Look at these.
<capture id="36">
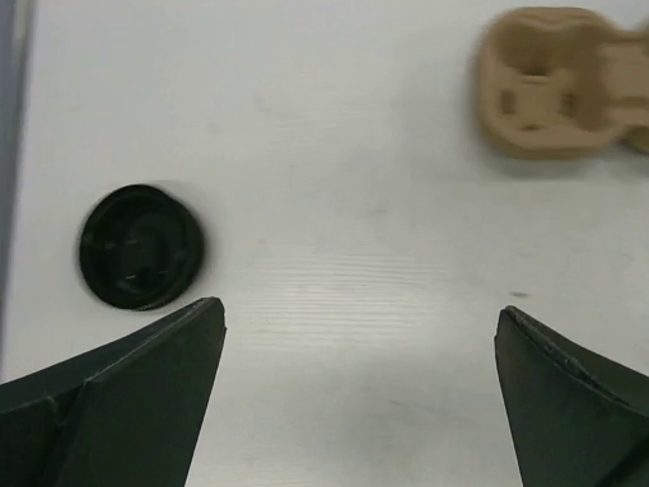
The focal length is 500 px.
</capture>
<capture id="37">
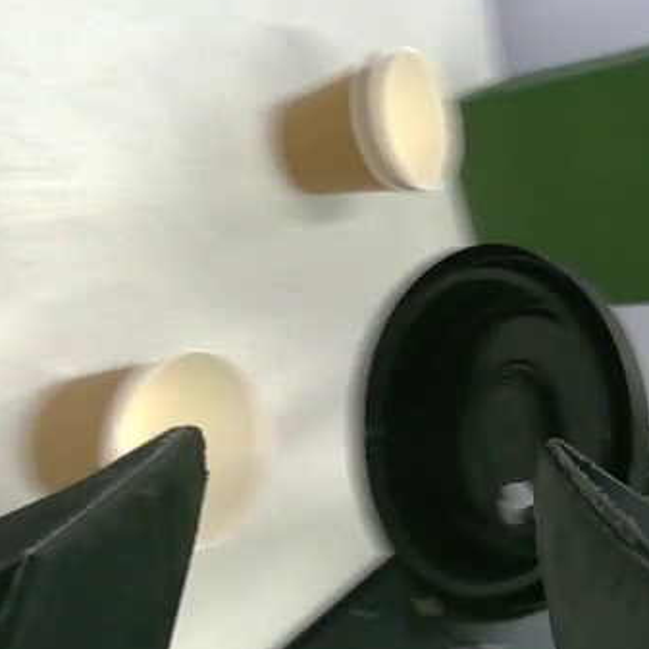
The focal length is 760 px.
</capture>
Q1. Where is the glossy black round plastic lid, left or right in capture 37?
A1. Right

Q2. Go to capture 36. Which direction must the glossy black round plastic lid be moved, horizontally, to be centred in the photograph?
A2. Right

